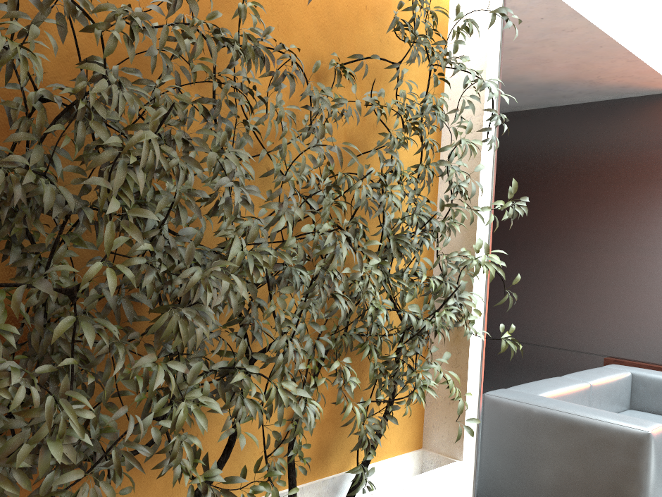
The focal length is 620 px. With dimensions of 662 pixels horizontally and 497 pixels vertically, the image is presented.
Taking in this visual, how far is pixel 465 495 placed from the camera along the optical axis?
10.5 ft

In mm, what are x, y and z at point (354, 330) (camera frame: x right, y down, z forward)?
(106, 369, 2820)

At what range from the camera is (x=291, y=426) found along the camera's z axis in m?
2.28

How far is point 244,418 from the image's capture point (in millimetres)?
2094

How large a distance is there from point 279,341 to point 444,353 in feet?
3.76

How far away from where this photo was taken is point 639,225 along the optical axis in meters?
5.64

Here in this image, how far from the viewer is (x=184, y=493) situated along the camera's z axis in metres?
2.29

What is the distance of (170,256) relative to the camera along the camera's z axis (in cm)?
182

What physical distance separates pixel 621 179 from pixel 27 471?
5.49 m

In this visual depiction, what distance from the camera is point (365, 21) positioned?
113 inches

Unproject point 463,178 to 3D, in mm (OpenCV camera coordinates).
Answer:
(684, -361, 3235)

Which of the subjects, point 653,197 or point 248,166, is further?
point 653,197

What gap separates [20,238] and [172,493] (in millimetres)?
1110

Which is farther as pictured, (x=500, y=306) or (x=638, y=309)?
(x=500, y=306)

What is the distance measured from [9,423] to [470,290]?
2.19 meters

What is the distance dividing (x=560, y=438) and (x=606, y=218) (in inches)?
126

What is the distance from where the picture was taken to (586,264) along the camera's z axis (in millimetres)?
5962

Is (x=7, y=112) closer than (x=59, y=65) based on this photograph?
Yes

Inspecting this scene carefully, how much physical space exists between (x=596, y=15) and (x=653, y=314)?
278cm

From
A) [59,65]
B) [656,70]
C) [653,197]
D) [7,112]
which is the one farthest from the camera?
[653,197]

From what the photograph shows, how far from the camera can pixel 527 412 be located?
3.41m

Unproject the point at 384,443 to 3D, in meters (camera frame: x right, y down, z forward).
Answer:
(0.26, 0.97, 3.10)

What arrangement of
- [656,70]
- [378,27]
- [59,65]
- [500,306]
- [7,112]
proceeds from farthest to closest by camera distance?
[500,306] → [656,70] → [378,27] → [59,65] → [7,112]
